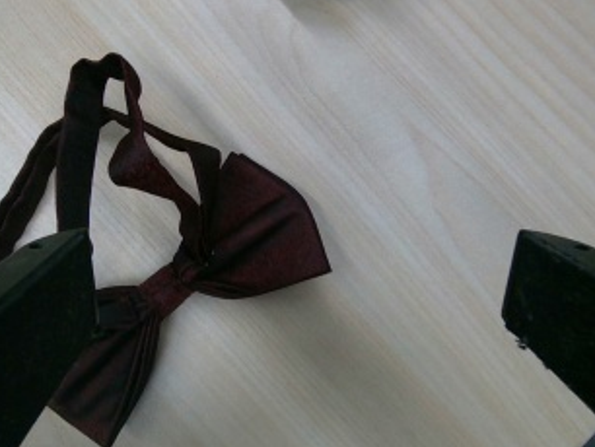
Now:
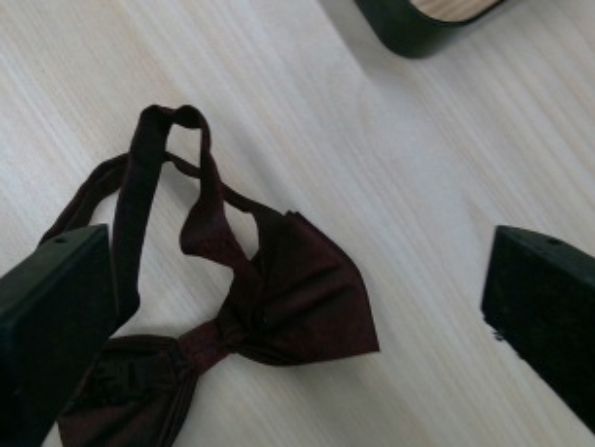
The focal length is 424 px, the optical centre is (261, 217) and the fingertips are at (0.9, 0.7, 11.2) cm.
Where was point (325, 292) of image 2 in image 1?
[273, 222]
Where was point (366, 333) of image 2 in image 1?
[315, 255]
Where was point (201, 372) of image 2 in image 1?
[164, 314]
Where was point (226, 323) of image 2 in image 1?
[180, 263]
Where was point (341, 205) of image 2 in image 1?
[284, 142]
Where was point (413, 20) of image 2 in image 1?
out of view
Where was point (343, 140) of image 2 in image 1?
[280, 82]
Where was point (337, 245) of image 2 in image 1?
[284, 180]
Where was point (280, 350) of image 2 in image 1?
[238, 284]
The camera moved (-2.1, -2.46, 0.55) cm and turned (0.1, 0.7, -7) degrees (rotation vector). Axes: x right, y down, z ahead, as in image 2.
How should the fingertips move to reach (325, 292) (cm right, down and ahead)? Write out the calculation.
In image 1: (273, 222)
Lens distortion: small
Corrected for the turn = (273, 222) rotated by (-0.1, -0.7, 7) degrees = (267, 224)
Parallax in y = 224 - 292 = -68 px
Pixels from centre = 224 - 217 = 7 px
Depth = (focal length * move down - pixels from centre * move ahead) / parallax = (424 * (-2.46) - 7 * 0.55) / (-68) = (-1043.04 - 3.85) / (-68) = -1046.89 / (-68) = 15.4 cm
Right of the camera = (x - centre x) * depth / focal length = (325 - 261) * 15.4 / 424 = 2.3 cm
Down from the camera = (y - centre y) * depth / focal length = (292 - 217) * 15.4 / 424 = 2.7 cm
From the fingertips = (right, down, depth) - fingertips = (2.3, 2.7, 15.4) - (0.9, 0.7, 11.2) = (1.4, 2.0, 4.2) cm
Between the fingers? no
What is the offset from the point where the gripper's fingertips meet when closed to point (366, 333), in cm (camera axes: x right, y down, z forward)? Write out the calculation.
In image 1: (315, 255)
Lens distortion: small
Corrected for the turn = (315, 255) rotated by (-0.1, -0.7, 7) degrees = (305, 262)
Parallax in y = 262 - 333 = -71 px
Pixels from centre = 262 - 217 = 45 px
Depth = (focal length * move down - pixels from centre * move ahead) / parallax = (424 * (-2.46) - 45 * 0.55) / (-71) = (-1043.04 - 24.75) / (-71) = -1067.79 / (-71) = 15.0 cm
Right of the camera = (x - centre x) * depth / focal length = (366 - 261) * 15.0 / 424 = 3.7 cm
Down from the camera = (y - centre y) * depth / focal length = (333 - 217) * 15.0 / 424 = 4.1 cm
From the fingertips = (right, down, depth) - fingertips = (3.7, 4.1, 15.0) - (0.9, 0.7, 11.2) = (2.8, 3.4, 3.8) cm
Between the fingers? no
